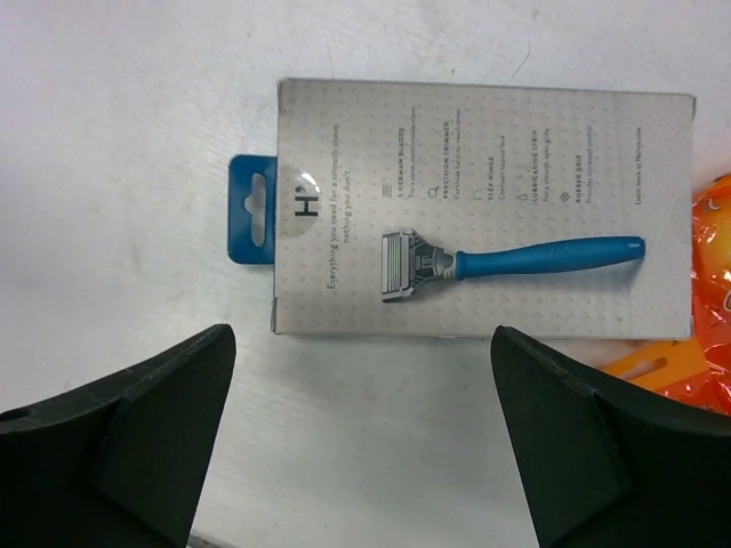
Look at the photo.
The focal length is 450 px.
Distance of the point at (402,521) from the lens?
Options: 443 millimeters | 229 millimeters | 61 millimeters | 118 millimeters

229 millimeters

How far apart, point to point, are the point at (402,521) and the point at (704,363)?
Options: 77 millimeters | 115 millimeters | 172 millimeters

172 millimeters

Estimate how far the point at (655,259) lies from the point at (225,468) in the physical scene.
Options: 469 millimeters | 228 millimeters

228 millimeters

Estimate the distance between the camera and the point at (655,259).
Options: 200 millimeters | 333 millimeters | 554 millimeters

200 millimeters

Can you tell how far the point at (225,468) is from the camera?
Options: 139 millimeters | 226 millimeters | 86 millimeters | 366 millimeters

226 millimeters

